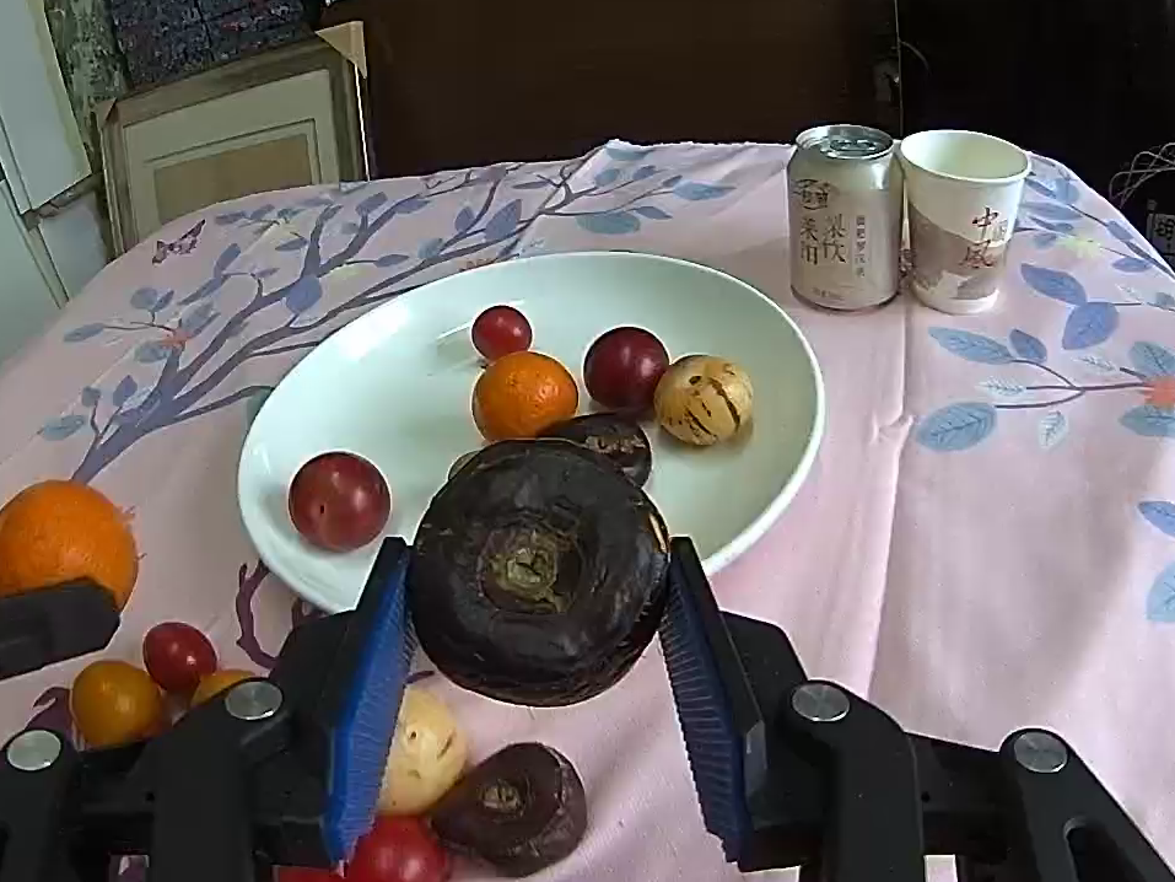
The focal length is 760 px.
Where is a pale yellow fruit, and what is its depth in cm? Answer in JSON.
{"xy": [429, 747], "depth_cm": 19.9}
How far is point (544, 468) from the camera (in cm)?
11.7
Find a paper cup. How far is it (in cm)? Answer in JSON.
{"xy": [975, 193], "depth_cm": 31.5}
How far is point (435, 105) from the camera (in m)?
1.206
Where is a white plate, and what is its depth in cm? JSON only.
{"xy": [388, 387], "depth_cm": 39.4}
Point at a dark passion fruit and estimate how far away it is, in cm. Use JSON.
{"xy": [538, 553], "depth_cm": 11.0}
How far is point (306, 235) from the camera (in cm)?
60.6
